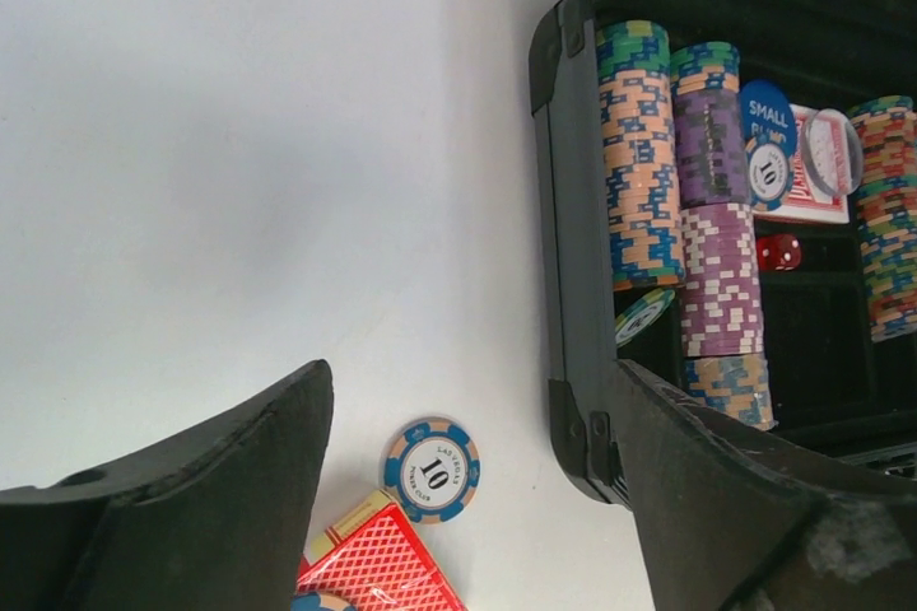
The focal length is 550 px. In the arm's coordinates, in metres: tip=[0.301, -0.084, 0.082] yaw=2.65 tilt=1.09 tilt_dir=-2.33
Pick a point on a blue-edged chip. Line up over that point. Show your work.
Blue-edged chip: pixel (434, 463)
Spot straight below the gripper: (388, 377)
Offset right in the image ≈ 0.019 m
Offset up in the image ≈ -0.034 m
Image right, in the arm's axes = (cos(yaw), sin(yaw)) = (cos(2.65), sin(2.65)) = (-0.882, 0.472)
Image up, in the arm's axes = (-sin(yaw), cos(yaw)) = (-0.472, -0.882)
Move = offset right × image right + offset up × image up = 0.019 × (-0.882, 0.472) + (-0.034) × (-0.472, -0.882) = (-0.001, 0.039) m
New position = tip + move = (0.301, -0.084) + (-0.001, 0.039) = (0.300, -0.045) m
Length of the move = √((-0.001)² + 0.039²) = 0.039 m
Lined up to begin with (within 0.02 m)? 0.039 ≥ 0.02, so no
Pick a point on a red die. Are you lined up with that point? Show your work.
Red die: pixel (778, 247)
Spot straight below the gripper: (388, 377)
Offset right in the image ≈ 0.203 m
Offset up in the image ≈ 0.068 m
Image right, in the arm's axes = (cos(yaw), sin(yaw)) = (cos(2.65), sin(2.65)) = (-0.882, 0.472)
Image up, in the arm's axes = (-sin(yaw), cos(yaw)) = (-0.472, -0.882)
Move = offset right × image right + offset up × image up = 0.203 × (-0.882, 0.472) + 0.068 × (-0.472, -0.882) = (-0.211, 0.036) m
New position = tip + move = (0.301, -0.084) + (-0.211, 0.036) = (0.090, -0.048) m
Length of the move = √((-0.211)² + 0.036²) = 0.214 m
Lined up (within 0.02 m)? 0.214 ≥ 0.02, so no
